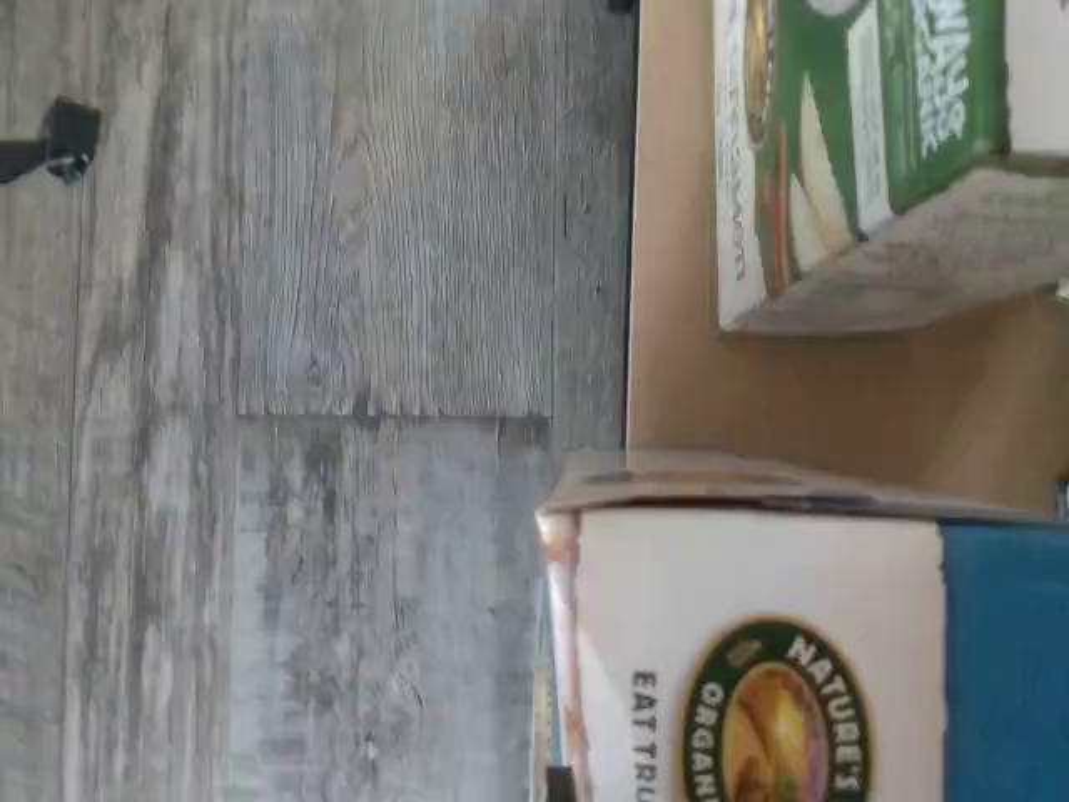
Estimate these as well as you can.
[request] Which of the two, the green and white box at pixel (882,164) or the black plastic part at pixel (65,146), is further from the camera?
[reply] The black plastic part.
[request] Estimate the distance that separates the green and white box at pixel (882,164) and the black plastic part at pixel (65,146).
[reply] Roughly 376 millimeters.
